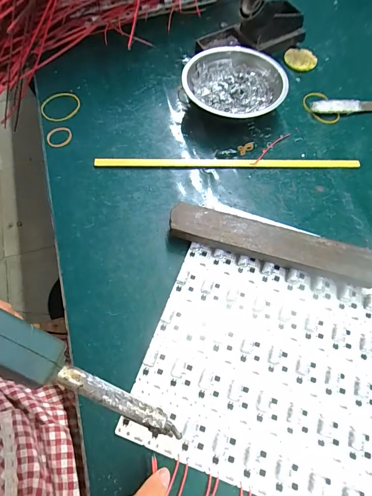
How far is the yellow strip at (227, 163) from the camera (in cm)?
37.4
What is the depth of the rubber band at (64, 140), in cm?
38.3
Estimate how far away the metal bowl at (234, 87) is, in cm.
40.3
